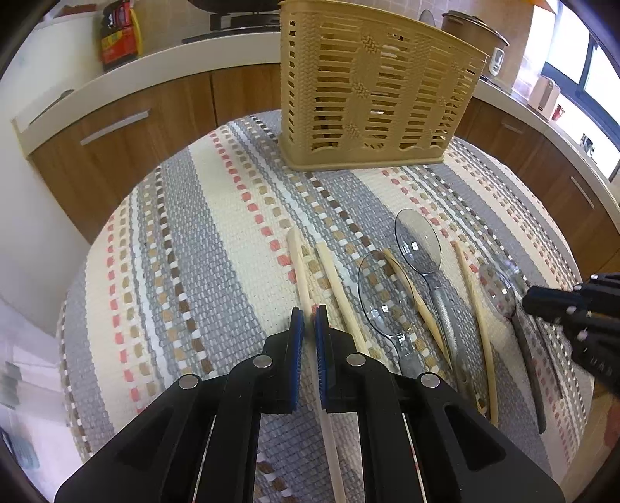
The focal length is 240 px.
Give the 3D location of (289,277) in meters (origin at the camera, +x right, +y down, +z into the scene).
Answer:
(-0.012, 0.013, 0.144)

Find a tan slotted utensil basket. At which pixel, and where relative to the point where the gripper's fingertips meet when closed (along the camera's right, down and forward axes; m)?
[372, 89], offset (0.047, -0.158, 0.009)

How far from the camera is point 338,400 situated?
0.066 m

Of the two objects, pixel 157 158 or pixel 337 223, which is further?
pixel 157 158

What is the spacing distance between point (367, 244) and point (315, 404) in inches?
4.21

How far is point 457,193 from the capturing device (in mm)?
202

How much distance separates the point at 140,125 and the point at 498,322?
0.501 metres

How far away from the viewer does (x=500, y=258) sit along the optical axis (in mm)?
164

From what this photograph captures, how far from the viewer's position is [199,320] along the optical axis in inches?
4.93

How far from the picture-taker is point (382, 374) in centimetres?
7.0

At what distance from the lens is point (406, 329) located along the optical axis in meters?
0.130

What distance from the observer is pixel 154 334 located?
0.383 feet

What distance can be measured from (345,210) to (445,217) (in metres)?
0.091

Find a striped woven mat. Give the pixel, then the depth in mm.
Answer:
[217,271], 143 mm

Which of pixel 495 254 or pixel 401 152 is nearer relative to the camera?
pixel 495 254

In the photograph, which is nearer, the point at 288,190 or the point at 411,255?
the point at 411,255

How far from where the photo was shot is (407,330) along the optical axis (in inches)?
5.10

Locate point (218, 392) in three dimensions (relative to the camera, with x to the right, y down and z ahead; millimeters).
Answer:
(-29, 44, 64)

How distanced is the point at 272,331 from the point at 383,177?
0.162 metres
